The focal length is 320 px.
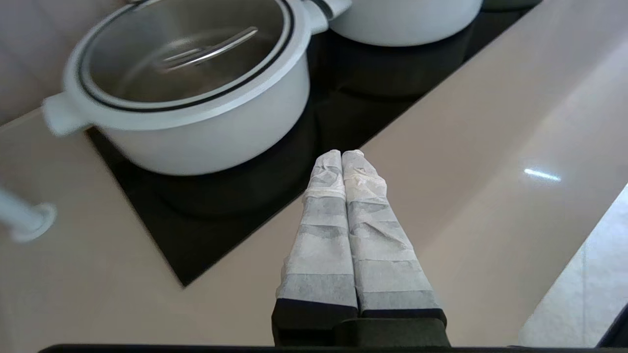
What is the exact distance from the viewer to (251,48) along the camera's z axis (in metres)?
0.540

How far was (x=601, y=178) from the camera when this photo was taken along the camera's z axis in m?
0.386

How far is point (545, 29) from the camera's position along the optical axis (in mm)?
562

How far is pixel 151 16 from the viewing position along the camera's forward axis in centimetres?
51.7

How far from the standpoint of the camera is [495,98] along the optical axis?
0.478m

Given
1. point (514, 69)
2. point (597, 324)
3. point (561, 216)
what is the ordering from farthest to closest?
point (514, 69) > point (561, 216) > point (597, 324)

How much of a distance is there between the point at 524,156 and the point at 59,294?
0.592 metres

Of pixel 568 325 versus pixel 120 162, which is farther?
pixel 120 162

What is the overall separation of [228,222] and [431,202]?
25.2 cm

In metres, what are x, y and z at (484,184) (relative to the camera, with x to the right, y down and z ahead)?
(0.214, 0.004, 0.398)

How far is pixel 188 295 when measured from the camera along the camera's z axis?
0.353m

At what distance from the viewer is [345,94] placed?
51.6 cm

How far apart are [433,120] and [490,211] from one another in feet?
0.515

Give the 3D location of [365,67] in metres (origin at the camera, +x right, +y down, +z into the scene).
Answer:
(0.089, -0.198, 0.552)

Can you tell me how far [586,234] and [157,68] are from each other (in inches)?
25.56

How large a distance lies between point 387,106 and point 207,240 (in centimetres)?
32.3

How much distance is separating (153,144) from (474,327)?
0.396 metres

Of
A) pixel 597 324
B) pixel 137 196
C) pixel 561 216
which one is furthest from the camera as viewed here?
pixel 137 196

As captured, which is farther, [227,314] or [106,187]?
[106,187]

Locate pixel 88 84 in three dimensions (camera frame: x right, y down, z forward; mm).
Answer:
(-275, -118, 386)

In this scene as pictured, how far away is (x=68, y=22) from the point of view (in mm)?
519

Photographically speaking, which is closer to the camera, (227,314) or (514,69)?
(227,314)

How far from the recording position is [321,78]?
544 millimetres
